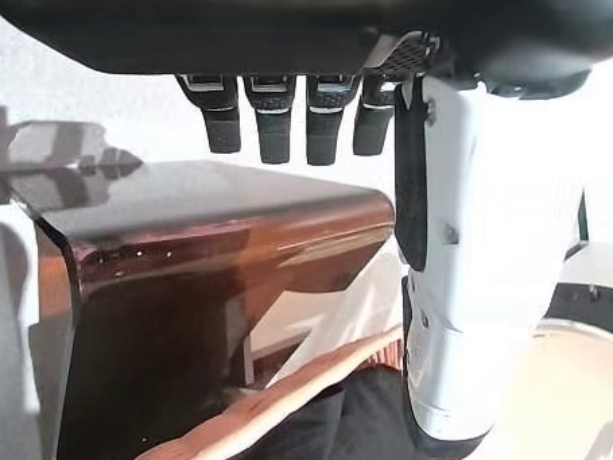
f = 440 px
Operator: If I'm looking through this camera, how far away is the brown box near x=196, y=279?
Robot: Close to 27.2 centimeters.
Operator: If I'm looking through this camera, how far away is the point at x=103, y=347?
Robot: Close to 25.5 centimeters.
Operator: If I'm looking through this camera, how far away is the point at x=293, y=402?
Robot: Close to 25.1 centimeters.
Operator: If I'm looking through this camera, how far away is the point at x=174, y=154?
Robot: Close to 57.9 centimeters.
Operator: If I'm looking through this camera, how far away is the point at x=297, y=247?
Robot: Close to 31.7 centimeters.
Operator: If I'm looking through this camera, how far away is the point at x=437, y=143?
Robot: Close to 6.4 centimeters.
